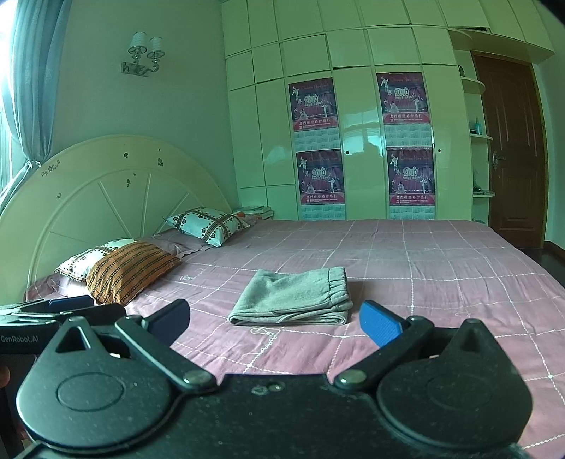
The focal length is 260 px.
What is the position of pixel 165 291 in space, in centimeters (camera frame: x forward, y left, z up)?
(86.5, 39.8, -17.4)

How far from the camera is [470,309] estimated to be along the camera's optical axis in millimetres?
513

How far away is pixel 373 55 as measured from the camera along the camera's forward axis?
64.49 inches

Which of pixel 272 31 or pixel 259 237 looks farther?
pixel 272 31

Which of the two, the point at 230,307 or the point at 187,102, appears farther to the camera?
the point at 187,102

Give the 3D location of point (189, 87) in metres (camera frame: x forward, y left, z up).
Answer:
(1.748, 0.705, 1.233)

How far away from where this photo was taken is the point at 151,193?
147.4 cm

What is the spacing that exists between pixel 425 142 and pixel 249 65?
169.3 centimetres

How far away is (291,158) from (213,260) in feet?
4.59

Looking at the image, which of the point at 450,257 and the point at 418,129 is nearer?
the point at 450,257

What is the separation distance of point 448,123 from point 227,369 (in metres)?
2.18

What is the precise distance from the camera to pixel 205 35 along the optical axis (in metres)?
1.80

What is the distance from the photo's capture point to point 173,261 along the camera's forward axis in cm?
105.0

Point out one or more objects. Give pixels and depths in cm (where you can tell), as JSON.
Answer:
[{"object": "brown door", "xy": [512, 151]}, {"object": "white headboard", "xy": [106, 184], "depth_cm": 117.2}, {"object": "curtain", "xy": [31, 70]}]

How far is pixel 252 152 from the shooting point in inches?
90.49

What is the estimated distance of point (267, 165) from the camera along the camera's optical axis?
2282 mm

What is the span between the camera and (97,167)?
1116 millimetres

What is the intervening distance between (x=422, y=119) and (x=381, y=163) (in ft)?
1.69
